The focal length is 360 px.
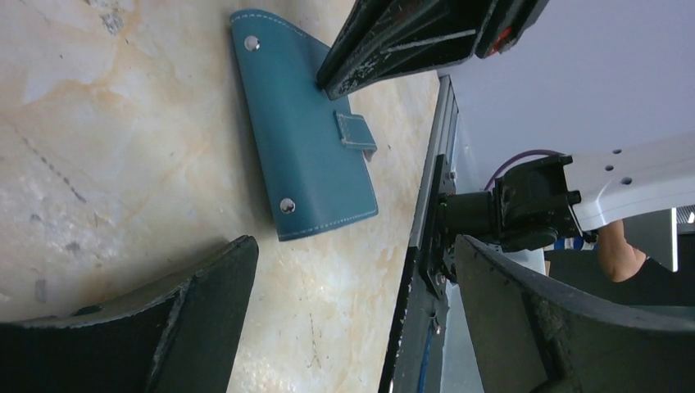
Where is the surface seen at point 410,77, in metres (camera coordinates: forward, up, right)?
(0.423, 0.143, 0.068)

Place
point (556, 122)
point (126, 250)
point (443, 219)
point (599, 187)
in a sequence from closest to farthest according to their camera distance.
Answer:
1. point (126, 250)
2. point (599, 187)
3. point (443, 219)
4. point (556, 122)

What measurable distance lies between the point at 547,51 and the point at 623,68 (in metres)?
0.118

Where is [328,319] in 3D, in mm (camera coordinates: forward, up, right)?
(211, -73, -15)

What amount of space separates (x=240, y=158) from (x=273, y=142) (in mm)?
17

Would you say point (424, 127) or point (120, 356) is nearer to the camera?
point (120, 356)

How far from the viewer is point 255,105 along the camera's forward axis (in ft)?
0.521

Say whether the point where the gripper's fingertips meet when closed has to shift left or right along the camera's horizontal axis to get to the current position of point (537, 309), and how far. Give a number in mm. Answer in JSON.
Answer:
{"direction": "right", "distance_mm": 42}

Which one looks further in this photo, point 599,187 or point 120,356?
point 599,187

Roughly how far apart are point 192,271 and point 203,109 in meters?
0.075

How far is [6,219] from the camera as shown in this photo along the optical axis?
0.088 m

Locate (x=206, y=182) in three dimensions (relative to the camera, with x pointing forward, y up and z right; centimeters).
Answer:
(14.3, 0.6, -5.9)

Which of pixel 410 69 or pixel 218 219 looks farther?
pixel 410 69

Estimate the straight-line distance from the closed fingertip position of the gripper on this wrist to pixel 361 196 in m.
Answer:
0.054

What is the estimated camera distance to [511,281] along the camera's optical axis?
0.093m

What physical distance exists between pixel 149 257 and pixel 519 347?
0.116 metres

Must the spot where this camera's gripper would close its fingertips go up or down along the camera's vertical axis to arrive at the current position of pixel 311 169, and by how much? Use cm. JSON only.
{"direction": "up", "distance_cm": 3.2}

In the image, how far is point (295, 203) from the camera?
0.159 meters

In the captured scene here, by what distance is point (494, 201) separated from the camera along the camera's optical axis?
40.4 centimetres

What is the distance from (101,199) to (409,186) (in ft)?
0.981

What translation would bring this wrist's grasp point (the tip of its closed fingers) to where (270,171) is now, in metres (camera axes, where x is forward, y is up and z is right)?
(0.011, 0.031, -0.038)

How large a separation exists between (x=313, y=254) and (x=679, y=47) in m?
0.643

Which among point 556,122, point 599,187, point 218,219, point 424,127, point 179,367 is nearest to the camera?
point 179,367

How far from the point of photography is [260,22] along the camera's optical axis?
0.159 m

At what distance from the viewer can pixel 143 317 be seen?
70 millimetres

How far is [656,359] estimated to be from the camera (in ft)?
0.164

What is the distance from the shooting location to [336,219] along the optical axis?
17.0cm
